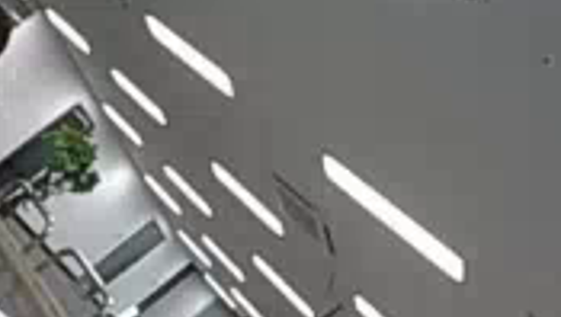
Prompt: Depth of the point at 267,27 from the viewer? Report lengths in meters. Reply in plain English.
Response: 4.57m, roughly.

Prompt: What distance separates the point at 524,43 from the camera? Report lengths in meters. Reply in plain English.
Response: 2.90m.

Prompt: Camera distance of the point at 479,56? Report lengths in meters. Reply in plain English.
Response: It's roughly 3.16m from the lens.

Prompt: Seen from the camera, which is farther off, the point at 536,116 or the point at 501,289? Reply in plain English.
Response: The point at 501,289, I'd say.

Prompt: Distance between the point at 479,56 and the point at 267,27 please
Report lengths in meters. Reply in plain English.
Response: I'd say 1.73m.

Prompt: please estimate depth for the point at 315,168
Report lengths in meters. Reply in plain English.
Response: Approximately 5.54m.

Prompt: Estimate depth: the point at 405,184. Report lengths in meters. Reply in plain English.
Response: Maybe 4.51m.

